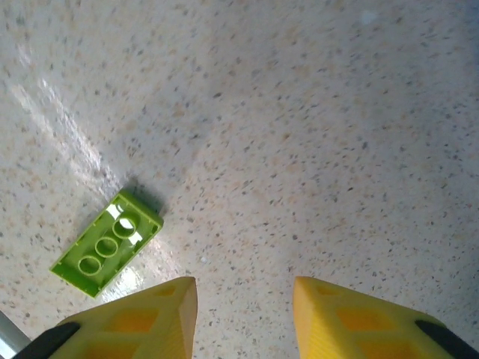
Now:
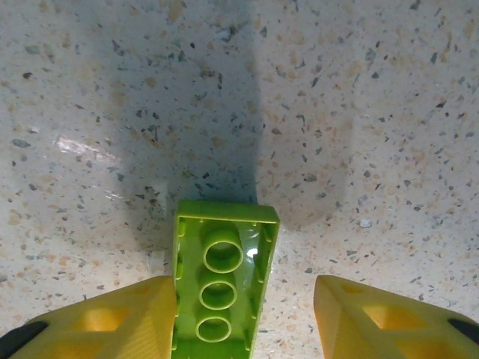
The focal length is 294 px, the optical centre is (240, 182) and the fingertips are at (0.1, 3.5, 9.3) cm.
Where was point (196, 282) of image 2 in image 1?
[99, 234]
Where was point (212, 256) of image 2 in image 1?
[118, 225]
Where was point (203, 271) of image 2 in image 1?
[108, 230]
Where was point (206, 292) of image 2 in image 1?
[101, 243]
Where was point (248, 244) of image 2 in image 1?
[140, 231]
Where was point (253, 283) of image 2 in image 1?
[128, 253]
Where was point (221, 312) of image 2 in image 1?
[101, 258]
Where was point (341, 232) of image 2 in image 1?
[189, 257]
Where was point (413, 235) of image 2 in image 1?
[223, 282]
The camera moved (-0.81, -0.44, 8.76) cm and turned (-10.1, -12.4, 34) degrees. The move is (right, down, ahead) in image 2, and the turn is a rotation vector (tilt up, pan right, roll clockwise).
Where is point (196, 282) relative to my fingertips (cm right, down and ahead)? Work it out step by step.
Same point in image 1: (99, 234)
Lens distortion: small
With the camera's turn undone = (99, 234) rotated by (10.1, 12.4, -34) degrees = (204, 228)
Parallax in y = 228 − 282 = -54 px
Pixels from centre = 228 − 182 = 46 px
Depth = (focal length × move down − pixels from centre × move ahead) ÷ parallax = (294 × (-0.44) − 46 × 8.76) ÷ (-54) = (-129.36 − 402.96) ÷ (-54) = -532.32 ÷ (-54) = 9.9 cm
Right of the camera = (x − centre x) × depth ÷ focal length = (196 − 240) × 9.9 ÷ 294 = -1.5 cm
Down from the camera = (y − centre y) × depth ÷ focal length = (282 − 182) × 9.9 ÷ 294 = 3.4 cm
Offset = (right, down, depth) − fingertips = (-1.5, 3.4, 9.9) − (0.1, 3.5, 9.3) = (-1.6, -0.1, 0.6) cm
Between the fingers? maybe
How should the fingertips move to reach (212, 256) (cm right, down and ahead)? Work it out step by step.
Same point in image 1: (118, 225)
Lens distortion: small
With the camera's turn undone = (118, 225) rotated by (10.1, 12.4, -34) degrees = (213, 213)
Parallax in y = 213 − 256 = -43 px
Pixels from centre = 213 − 182 = 31 px
Depth = (focal length × move down − pixels from centre × move ahead) ÷ parallax = (294 × (-0.44) − 31 × 8.76) ÷ (-43) = (-129.36 − 271.56) ÷ (-43) = -400.92 ÷ (-43) = 9.3 cm
Right of the camera = (x − centre x) × depth ÷ focal length = (212 − 240) × 9.3 ÷ 294 = -0.9 cm
Down from the camera = (y − centre y) × depth ÷ focal length = (256 − 182) × 9.3 ÷ 294 = 2.3 cm
Offset = (right, down, depth) − fingertips = (-0.9, 2.3, 9.3) − (0.1, 3.5, 9.3) = (-1.0, -1.2, 0.0) cm
Between the fingers? maybe
